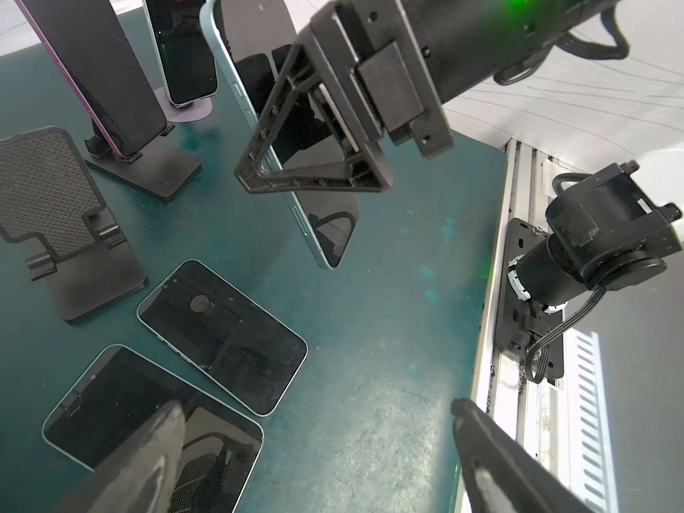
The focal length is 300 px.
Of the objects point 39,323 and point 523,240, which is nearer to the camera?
point 39,323

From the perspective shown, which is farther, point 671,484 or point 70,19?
point 671,484

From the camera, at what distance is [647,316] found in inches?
16.56

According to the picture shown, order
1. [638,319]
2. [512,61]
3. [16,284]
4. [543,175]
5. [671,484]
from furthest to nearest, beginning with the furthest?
[543,175] > [638,319] > [671,484] > [16,284] > [512,61]

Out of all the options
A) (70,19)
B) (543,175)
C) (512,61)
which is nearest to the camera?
(512,61)

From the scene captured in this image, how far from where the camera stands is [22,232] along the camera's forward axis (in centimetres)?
20.8

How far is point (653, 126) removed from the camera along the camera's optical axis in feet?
1.62

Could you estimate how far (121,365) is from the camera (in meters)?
0.23

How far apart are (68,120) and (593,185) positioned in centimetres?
58.1

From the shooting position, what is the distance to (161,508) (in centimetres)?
8.0

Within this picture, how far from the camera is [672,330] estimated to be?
0.42 m

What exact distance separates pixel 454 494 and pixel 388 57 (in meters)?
0.30

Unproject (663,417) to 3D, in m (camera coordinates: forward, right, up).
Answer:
(0.348, 0.328, -0.154)

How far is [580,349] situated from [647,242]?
15.4 centimetres

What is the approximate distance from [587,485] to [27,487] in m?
0.44

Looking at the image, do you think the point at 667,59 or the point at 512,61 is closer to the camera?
the point at 512,61

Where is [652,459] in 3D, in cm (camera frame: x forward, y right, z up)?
(32.1, 29.2, -17.9)

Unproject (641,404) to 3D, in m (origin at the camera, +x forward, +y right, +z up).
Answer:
(0.350, 0.309, -0.143)

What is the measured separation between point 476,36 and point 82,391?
0.32 m

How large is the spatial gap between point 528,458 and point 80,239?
0.32 m

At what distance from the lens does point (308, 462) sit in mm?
244

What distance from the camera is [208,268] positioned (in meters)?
0.30

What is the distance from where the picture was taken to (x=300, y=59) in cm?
11.1
